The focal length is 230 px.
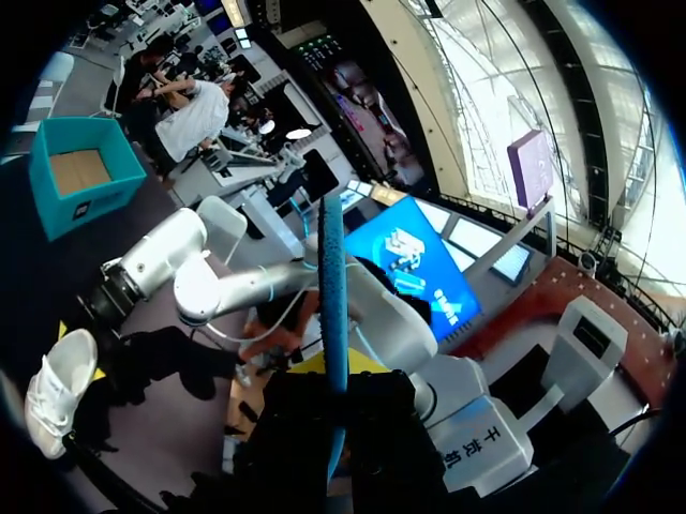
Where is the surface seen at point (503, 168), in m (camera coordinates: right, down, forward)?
(3.333, -1.928, 3.498)

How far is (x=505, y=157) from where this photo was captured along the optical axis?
3.275m

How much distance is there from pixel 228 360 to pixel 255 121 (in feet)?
19.233

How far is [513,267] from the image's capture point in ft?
7.278

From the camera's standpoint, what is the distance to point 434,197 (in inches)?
237.44

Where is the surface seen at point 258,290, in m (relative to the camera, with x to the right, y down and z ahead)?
(-0.182, 0.063, 0.475)

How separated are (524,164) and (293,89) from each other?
21.979 feet

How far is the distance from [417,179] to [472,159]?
235.8 cm

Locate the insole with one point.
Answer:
[332, 269]

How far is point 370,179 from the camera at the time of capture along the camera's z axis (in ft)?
22.947

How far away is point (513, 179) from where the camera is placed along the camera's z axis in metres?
1.471

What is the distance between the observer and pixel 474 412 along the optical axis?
1.036 feet

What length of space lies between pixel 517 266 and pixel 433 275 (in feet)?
5.381

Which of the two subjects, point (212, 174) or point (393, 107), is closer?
point (212, 174)

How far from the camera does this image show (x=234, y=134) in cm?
279.1

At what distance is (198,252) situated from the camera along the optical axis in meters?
0.381

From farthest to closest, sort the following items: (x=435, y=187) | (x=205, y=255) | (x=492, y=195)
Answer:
(x=435, y=187) → (x=492, y=195) → (x=205, y=255)

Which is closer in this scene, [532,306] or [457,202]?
[532,306]
